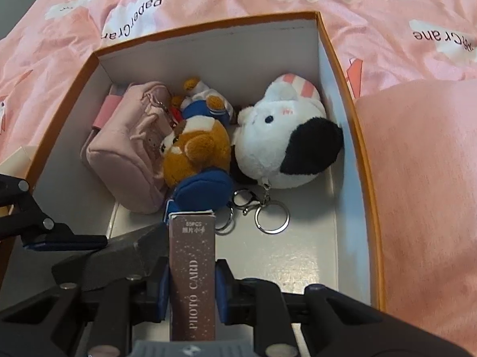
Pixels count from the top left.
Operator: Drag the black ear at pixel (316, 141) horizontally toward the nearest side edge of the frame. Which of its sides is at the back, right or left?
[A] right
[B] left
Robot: [B] left
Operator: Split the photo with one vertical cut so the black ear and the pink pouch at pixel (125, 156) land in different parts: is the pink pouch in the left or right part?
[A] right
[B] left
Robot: [B] left
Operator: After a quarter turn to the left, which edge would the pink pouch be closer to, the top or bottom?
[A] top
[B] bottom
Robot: [B] bottom
